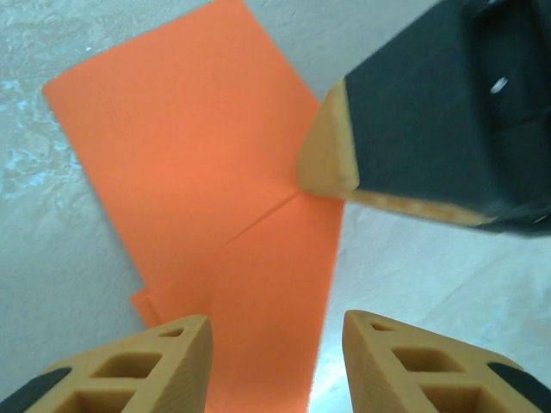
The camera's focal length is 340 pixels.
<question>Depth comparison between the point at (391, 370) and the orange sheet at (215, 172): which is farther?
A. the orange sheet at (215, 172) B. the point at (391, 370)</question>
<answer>A.</answer>
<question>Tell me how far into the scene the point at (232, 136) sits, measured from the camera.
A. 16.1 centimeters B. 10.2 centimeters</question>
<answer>A.</answer>
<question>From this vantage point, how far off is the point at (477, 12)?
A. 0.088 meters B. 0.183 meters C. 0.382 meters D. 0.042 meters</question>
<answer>A.</answer>
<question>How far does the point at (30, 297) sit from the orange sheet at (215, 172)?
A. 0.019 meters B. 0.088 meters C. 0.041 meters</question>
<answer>B.</answer>
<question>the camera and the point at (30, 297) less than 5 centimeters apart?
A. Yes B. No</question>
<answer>B.</answer>
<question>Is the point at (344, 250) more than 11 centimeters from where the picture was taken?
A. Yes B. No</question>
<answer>A.</answer>
